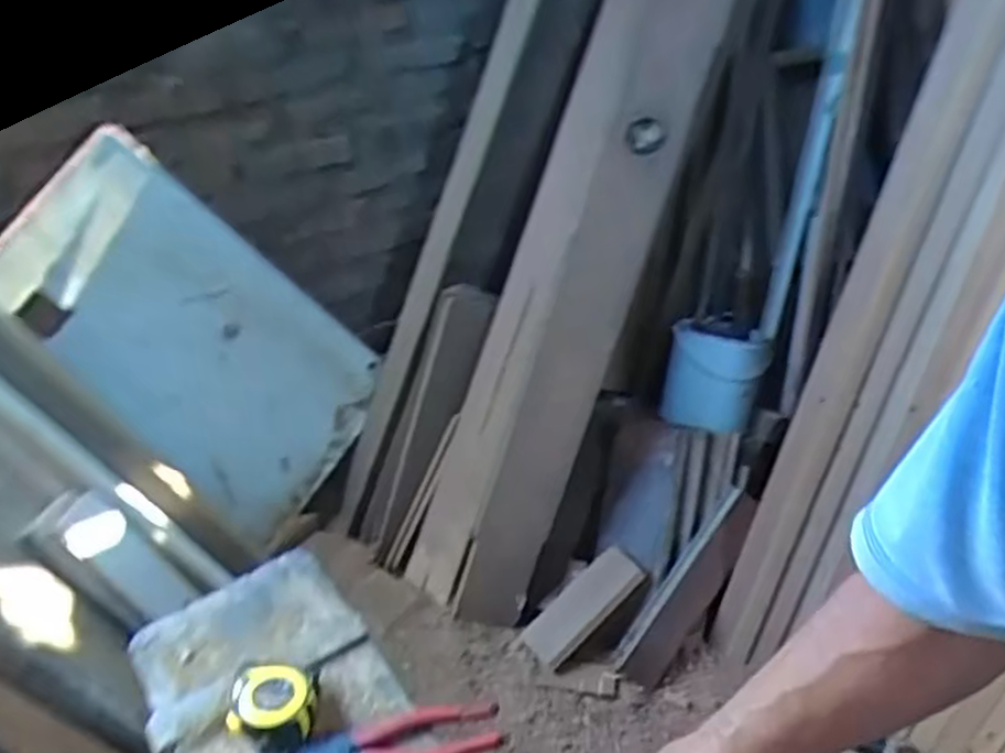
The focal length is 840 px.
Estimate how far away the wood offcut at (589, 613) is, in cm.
141.9
